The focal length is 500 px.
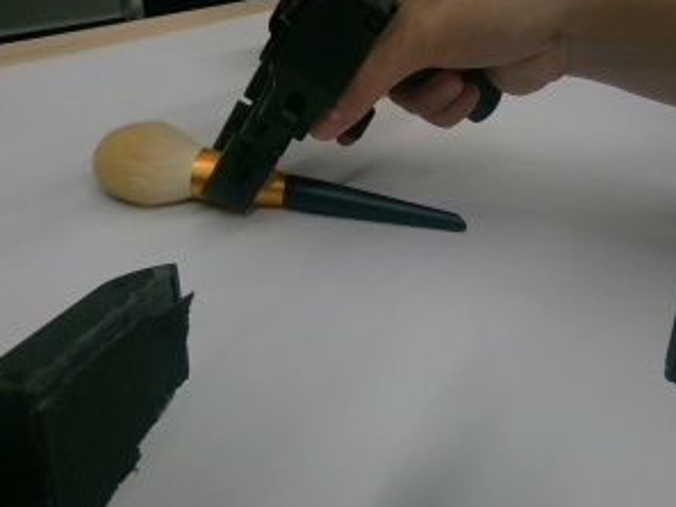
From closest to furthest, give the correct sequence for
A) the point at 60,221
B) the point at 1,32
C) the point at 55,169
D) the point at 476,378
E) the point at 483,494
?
the point at 483,494 < the point at 476,378 < the point at 60,221 < the point at 55,169 < the point at 1,32

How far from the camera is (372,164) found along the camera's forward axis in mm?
315

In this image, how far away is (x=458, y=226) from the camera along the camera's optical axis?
268 mm

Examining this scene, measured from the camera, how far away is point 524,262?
0.256m

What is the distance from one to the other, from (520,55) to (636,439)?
17.3 cm

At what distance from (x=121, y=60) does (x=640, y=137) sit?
1.378 feet

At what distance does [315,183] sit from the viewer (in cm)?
26.5

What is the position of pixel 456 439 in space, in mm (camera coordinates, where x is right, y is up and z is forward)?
(44, -68, 178)

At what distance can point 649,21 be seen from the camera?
206 mm

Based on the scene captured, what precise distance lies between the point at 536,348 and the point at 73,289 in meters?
0.200

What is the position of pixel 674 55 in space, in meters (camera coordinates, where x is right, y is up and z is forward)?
(0.155, 0.091, 0.212)

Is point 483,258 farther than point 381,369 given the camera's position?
Yes

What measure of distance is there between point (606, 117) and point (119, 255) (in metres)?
0.397

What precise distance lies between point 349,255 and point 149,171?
4.19 inches

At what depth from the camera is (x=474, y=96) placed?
0.245 metres

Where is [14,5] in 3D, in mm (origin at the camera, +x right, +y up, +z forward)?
(-918, 710, 1490)

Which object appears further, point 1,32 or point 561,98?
point 1,32

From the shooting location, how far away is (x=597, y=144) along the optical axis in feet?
1.213

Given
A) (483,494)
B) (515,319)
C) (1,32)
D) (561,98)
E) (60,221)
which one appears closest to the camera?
(483,494)

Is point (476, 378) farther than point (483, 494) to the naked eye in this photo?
Yes

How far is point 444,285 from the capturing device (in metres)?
0.237

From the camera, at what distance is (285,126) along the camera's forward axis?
20.3cm

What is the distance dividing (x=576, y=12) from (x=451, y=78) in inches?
2.41
